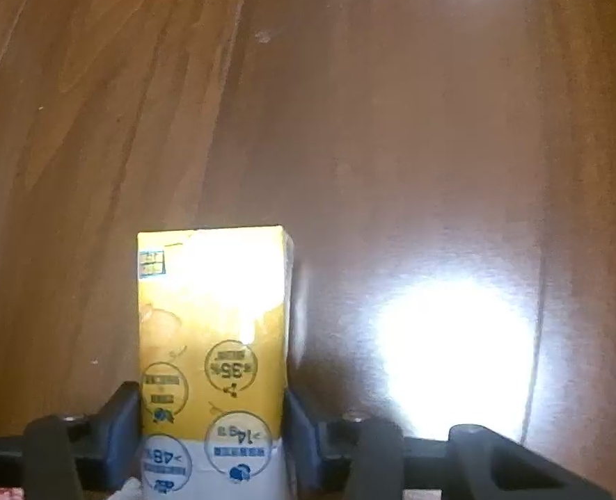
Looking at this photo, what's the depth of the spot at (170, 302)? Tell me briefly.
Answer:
Somewhere near 128 millimetres.
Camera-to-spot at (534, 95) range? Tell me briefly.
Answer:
Around 211 millimetres.
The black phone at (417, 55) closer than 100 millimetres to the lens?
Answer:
I don't see the black phone anywhere in the frame.
